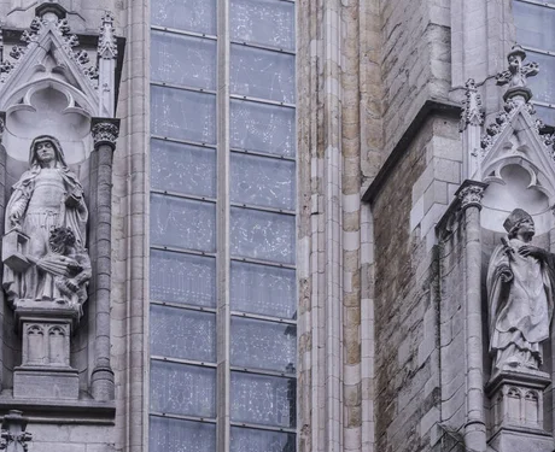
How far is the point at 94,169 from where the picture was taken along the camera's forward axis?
2634cm

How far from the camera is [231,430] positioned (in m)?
28.4

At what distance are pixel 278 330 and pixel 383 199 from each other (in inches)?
56.0

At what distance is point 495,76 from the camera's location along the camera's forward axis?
2839 cm

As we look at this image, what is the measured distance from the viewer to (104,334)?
2542 cm

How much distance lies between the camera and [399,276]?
28.5m

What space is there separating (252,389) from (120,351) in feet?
3.95

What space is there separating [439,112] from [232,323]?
2507mm

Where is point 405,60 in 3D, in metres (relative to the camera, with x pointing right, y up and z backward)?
(1.08, 1.40, -29.51)

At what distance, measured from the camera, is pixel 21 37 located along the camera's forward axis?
27109 millimetres

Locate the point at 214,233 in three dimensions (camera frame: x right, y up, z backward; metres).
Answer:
(-0.53, -0.06, -29.34)

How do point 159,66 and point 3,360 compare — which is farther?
point 159,66

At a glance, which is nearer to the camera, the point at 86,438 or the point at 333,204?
the point at 86,438

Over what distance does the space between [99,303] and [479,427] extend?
3031 millimetres

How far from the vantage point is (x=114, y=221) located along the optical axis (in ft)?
94.5

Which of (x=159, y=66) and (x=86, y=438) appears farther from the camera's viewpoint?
(x=159, y=66)

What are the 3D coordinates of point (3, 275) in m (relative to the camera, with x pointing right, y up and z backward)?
(-2.02, -0.36, -25.73)

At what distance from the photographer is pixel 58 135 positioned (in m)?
26.6

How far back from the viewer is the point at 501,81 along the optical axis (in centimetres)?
2819

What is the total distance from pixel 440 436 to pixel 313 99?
4.51 m

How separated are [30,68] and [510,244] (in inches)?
155
